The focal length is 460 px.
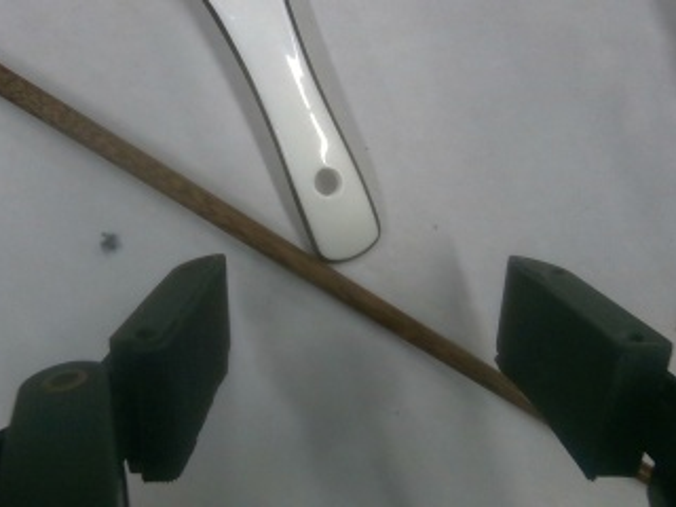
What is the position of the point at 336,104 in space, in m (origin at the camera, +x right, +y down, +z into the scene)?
(0.000, -0.038, 0.117)

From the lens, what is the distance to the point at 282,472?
12.0cm

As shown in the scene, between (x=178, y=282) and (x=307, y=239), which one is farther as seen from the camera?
(x=307, y=239)

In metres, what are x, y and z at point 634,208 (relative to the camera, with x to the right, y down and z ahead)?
(0.080, -0.012, 0.125)

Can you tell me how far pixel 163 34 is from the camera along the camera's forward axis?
11.2 cm

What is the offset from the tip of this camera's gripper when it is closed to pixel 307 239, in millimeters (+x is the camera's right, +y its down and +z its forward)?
(-13, -10, 5)

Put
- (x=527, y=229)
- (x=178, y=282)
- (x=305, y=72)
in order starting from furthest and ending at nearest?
1. (x=527, y=229)
2. (x=305, y=72)
3. (x=178, y=282)

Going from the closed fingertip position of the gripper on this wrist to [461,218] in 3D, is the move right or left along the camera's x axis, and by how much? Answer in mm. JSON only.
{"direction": "right", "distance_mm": 27}

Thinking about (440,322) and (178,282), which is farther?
(440,322)

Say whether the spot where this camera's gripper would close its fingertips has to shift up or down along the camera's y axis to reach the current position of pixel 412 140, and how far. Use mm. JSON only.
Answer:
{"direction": "up", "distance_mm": 36}

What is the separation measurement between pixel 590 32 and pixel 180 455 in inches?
5.40

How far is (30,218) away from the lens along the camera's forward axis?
11.1 centimetres

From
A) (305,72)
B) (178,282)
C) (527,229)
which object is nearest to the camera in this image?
(178,282)

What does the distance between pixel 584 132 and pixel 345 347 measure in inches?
3.34

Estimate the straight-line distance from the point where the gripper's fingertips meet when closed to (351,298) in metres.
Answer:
0.006

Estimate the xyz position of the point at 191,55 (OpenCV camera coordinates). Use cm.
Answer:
(-3.7, -4.9, 11.3)

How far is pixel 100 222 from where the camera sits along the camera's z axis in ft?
0.369

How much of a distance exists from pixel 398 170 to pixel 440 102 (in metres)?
0.021

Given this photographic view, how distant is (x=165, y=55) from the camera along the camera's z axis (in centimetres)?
11.2

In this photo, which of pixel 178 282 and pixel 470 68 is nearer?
pixel 178 282

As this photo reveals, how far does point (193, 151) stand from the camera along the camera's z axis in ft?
0.374

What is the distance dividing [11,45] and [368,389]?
0.124 m

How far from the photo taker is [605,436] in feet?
0.218

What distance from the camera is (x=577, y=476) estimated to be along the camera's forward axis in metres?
0.127

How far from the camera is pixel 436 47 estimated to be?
0.389ft

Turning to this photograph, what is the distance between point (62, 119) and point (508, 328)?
0.111m

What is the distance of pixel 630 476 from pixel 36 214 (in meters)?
0.133
